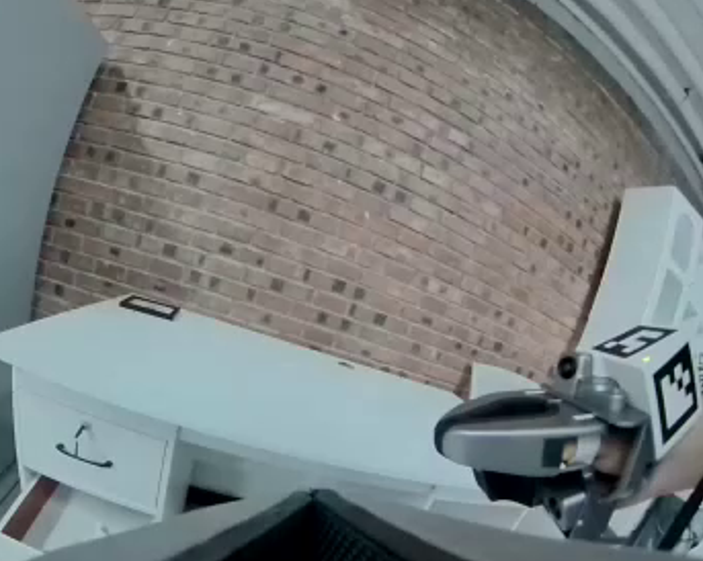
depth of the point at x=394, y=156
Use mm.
1068 mm, roughly.

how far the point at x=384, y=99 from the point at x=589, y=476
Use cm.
Roughly 116.2 cm in a straight line.

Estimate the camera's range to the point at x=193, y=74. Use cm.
I'd estimate 88.1 cm.

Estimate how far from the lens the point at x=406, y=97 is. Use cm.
Roughly 106.3 cm from the viewpoint.

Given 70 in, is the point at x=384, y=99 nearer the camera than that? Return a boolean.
true

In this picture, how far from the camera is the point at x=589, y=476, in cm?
About 16.3 cm from the camera.

